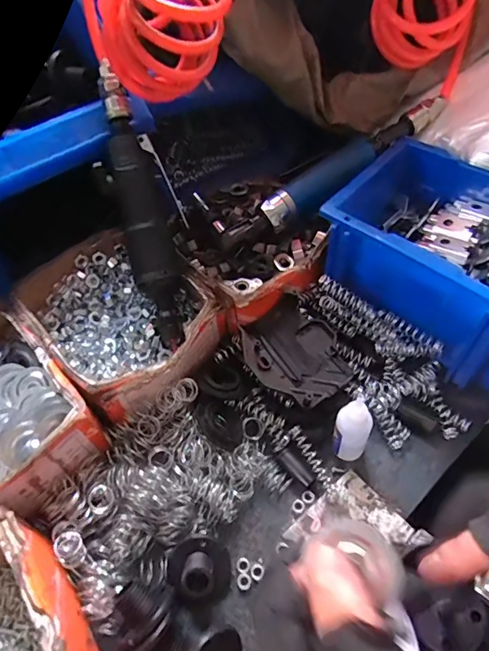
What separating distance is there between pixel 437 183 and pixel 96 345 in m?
0.364

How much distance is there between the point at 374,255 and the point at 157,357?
0.206 m

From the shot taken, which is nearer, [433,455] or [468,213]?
[433,455]

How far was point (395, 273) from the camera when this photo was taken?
355mm

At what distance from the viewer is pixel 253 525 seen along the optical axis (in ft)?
1.076

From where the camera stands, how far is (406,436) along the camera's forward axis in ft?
1.163

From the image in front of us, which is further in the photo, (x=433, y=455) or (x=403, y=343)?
(x=403, y=343)

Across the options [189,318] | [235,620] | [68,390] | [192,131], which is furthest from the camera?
[192,131]

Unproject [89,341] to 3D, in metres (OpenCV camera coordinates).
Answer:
(-0.147, 0.015, 0.411)

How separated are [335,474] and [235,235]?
8.90 inches

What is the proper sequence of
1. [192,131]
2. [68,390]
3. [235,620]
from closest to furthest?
[235,620], [68,390], [192,131]

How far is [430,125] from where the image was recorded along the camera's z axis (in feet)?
1.446

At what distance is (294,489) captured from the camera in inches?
13.43

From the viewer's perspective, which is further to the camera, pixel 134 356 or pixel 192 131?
pixel 192 131

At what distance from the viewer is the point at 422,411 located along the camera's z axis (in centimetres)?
36.6

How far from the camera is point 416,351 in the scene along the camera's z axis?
0.378 m

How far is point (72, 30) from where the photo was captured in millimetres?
436

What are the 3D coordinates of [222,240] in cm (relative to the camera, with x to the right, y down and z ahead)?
(-2.1, -8.1, 41.1)

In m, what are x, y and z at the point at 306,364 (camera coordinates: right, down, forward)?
(0.054, 0.034, 0.377)

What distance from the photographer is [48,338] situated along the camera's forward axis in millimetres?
362

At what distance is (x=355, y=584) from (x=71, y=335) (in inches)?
13.29

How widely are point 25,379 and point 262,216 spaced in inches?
9.96

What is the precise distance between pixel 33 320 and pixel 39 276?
0.200ft
